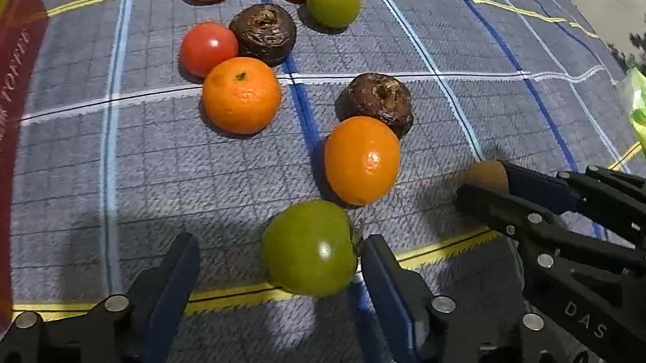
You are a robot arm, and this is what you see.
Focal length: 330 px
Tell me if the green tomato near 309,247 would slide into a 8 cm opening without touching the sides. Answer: yes
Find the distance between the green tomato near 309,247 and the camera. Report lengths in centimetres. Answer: 10.5
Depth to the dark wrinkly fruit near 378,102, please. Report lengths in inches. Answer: 6.0
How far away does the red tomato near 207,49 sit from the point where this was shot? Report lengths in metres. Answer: 0.153
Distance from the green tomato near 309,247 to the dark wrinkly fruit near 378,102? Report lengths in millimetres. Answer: 83
